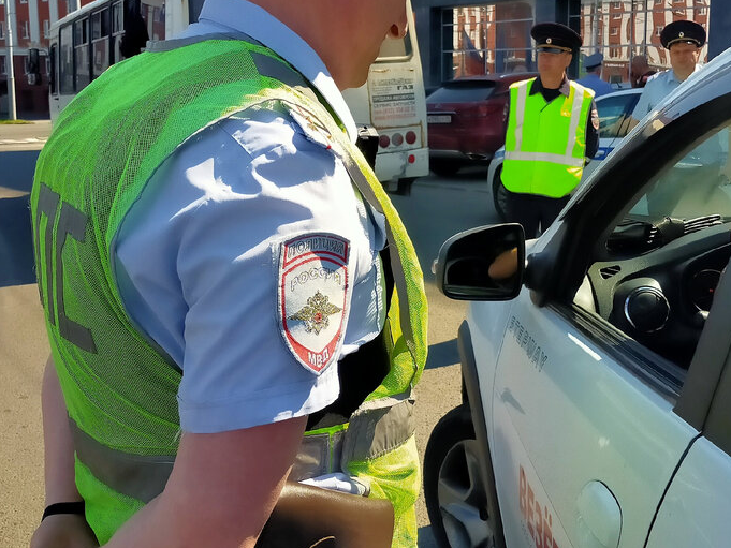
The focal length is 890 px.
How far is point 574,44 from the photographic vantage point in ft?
19.2

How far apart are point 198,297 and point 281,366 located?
4.4 inches

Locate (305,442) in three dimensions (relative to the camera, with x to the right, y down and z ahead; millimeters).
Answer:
(-79, 225, 1221)

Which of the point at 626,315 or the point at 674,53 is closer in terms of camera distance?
the point at 626,315

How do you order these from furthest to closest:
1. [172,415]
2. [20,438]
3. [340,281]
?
[20,438] → [172,415] → [340,281]

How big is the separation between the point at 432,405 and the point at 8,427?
2061 millimetres

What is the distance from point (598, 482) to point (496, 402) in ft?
2.37

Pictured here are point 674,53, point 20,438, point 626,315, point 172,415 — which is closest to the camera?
point 172,415

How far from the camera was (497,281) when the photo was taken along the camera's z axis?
1.97 meters

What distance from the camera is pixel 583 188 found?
6.48 feet

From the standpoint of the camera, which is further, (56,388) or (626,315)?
(626,315)

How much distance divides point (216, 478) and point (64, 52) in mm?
19162

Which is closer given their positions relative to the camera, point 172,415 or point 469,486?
point 172,415

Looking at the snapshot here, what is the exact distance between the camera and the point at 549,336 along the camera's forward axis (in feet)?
6.33

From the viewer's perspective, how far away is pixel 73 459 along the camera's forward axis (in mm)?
1424

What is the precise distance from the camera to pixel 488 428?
7.37 ft

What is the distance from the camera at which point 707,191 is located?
2.94 metres

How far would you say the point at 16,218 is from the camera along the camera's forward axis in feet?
38.5

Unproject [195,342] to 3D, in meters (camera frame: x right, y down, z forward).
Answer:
(-0.17, 0.07, 0.94)

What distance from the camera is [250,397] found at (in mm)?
918

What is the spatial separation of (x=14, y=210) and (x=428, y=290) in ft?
25.2

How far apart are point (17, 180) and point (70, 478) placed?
16423 mm

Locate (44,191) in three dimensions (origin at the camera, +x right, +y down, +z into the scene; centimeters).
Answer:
(-43, -11, 124)
